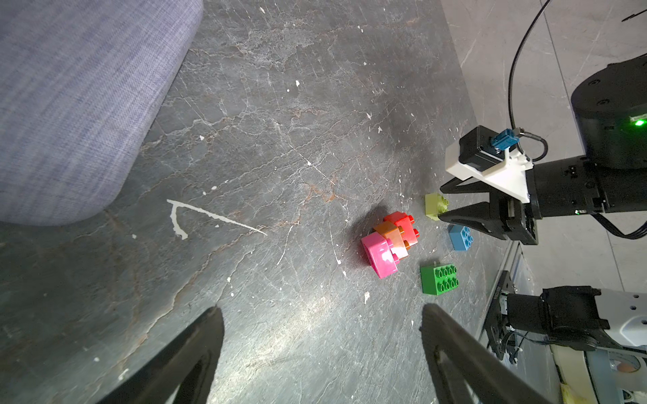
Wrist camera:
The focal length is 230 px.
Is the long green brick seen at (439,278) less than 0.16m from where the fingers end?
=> No.
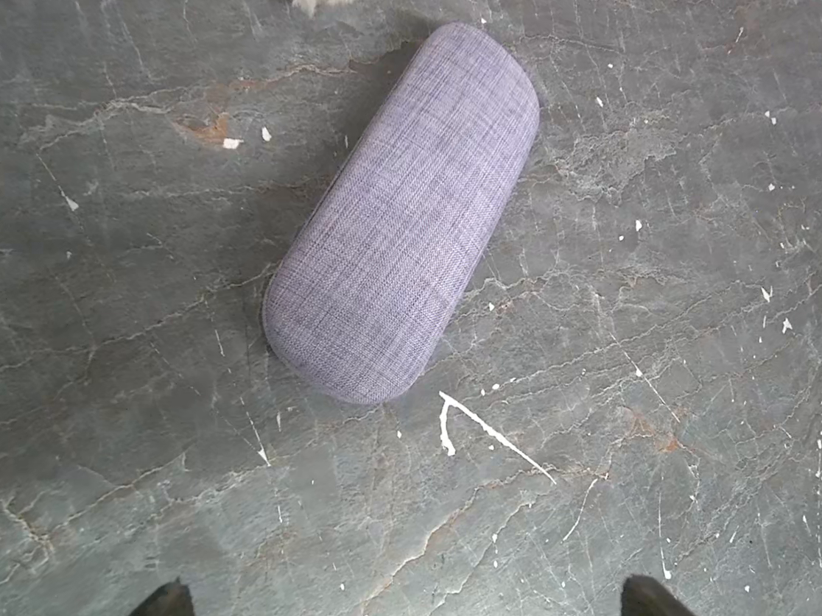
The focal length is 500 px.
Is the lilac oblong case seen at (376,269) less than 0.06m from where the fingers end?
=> No.
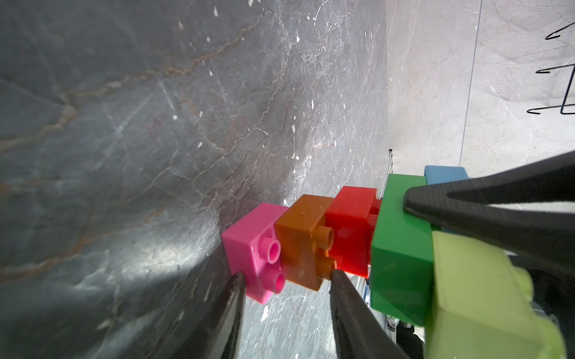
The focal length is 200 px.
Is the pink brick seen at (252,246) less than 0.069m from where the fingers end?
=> Yes.
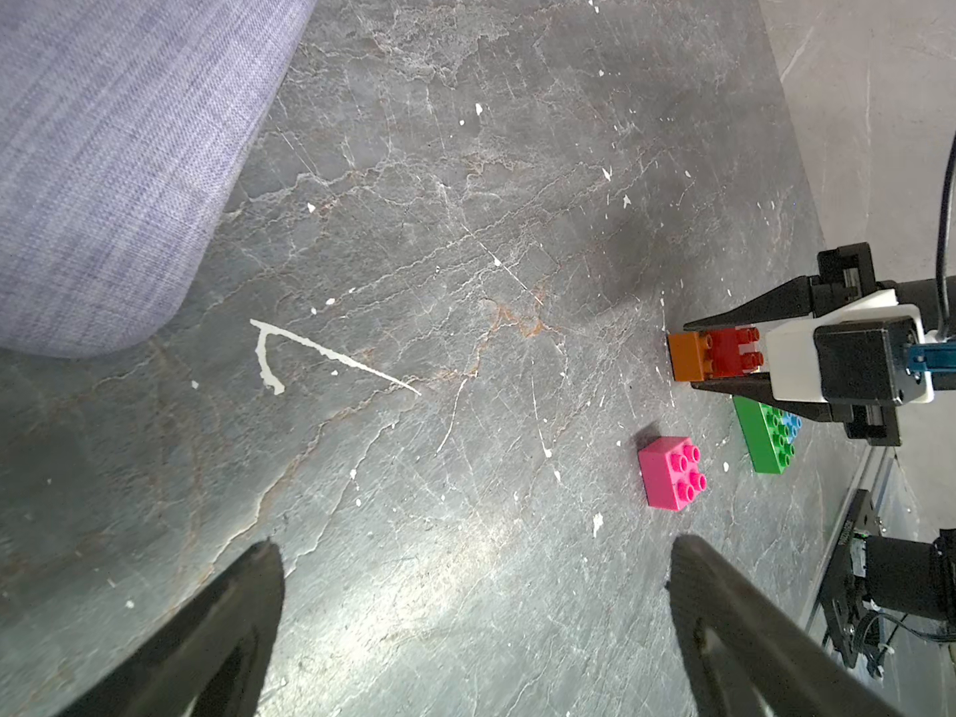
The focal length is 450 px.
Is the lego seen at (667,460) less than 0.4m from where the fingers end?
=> Yes.
